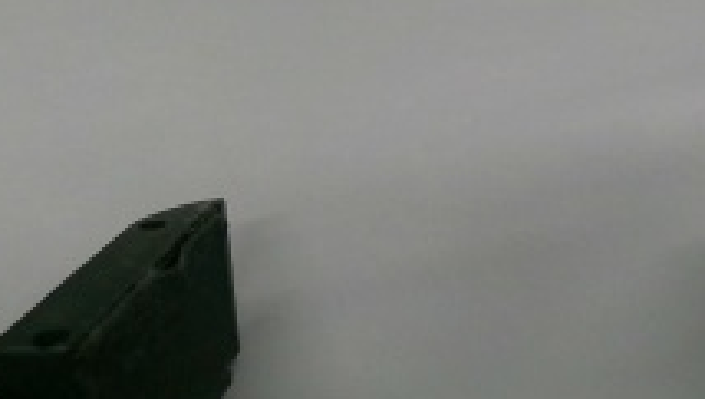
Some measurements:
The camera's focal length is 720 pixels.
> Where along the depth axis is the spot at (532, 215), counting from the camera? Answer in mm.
About 113mm.
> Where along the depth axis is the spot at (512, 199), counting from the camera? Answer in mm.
About 115mm.
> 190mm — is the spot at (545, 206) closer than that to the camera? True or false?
True.
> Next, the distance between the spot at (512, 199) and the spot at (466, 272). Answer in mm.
About 15mm.
